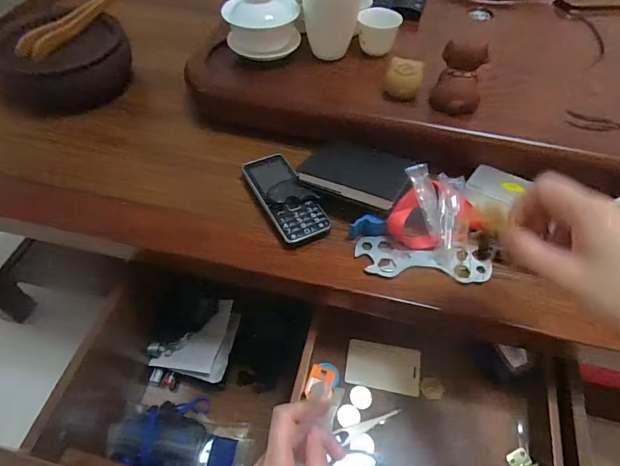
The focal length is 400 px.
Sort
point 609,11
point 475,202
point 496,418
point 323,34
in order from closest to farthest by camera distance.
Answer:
point 475,202 < point 496,418 < point 323,34 < point 609,11

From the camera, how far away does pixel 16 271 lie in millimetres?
740

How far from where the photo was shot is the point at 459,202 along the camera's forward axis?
399 mm

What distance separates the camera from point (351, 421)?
17.14 inches

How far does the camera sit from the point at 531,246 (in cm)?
25.5

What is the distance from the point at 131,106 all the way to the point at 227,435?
18.53 inches

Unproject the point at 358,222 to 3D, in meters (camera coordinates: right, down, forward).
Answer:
(0.048, -0.010, 0.395)

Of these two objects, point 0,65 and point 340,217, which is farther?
point 0,65

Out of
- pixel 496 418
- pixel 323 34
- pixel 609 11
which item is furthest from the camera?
pixel 609 11

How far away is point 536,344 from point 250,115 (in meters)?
0.43

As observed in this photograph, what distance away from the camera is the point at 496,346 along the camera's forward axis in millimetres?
463

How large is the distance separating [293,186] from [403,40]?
1.074 feet

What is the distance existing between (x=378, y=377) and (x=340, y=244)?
0.574 ft

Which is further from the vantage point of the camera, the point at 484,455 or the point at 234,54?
the point at 234,54

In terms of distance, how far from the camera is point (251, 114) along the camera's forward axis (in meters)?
0.51

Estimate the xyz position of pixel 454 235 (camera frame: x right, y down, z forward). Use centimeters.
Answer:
(14.0, 0.2, 39.1)

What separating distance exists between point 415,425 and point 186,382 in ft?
1.09

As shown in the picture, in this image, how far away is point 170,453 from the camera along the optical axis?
47.0 cm

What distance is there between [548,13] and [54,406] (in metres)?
0.85

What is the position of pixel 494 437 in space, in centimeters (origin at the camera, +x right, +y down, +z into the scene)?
(19.8, 21.9, 43.2)

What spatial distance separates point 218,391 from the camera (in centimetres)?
59.6

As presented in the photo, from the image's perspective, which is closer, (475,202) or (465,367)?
(475,202)

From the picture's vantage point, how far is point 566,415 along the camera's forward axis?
407mm
